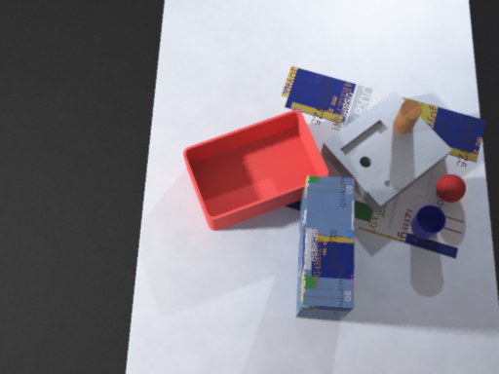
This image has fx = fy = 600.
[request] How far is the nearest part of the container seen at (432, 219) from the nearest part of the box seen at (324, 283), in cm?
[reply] 13.4
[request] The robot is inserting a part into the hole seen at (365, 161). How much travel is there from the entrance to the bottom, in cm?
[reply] 4.2
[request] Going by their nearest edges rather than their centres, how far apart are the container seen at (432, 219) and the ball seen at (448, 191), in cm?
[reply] 3.4
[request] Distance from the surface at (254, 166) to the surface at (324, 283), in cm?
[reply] 33.5
